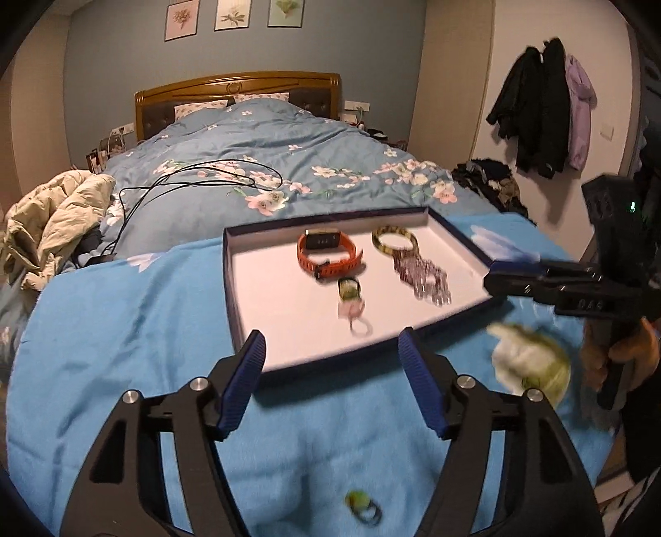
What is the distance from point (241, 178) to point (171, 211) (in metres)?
0.29

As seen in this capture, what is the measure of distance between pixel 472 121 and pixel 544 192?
84.8cm

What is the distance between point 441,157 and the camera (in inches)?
80.11

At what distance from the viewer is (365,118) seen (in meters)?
2.17

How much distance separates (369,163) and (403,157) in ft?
0.54

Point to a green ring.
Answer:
(364,506)

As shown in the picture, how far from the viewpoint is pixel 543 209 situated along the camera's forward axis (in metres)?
1.19

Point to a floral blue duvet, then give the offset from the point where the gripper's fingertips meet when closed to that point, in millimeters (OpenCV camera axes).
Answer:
(289,165), offset (-156, -408, 747)

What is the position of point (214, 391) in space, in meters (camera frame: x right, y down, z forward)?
(-0.039, 0.041, 0.071)

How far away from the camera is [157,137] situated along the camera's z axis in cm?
126.8

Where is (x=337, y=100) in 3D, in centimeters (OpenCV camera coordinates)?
(4.6, -147.9, 191.1)

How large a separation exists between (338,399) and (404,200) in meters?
0.66

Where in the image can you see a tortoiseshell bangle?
[393,242]

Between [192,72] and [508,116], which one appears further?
[192,72]

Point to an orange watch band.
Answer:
(329, 254)

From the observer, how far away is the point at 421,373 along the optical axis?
0.09 m

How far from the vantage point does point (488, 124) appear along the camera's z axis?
143.7 centimetres

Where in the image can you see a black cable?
[198, 182]

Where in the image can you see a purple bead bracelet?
[422, 279]

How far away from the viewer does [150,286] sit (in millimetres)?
223

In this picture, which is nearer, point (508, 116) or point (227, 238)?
point (227, 238)

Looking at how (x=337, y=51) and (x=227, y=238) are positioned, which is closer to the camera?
(x=227, y=238)

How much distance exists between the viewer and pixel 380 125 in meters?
2.26
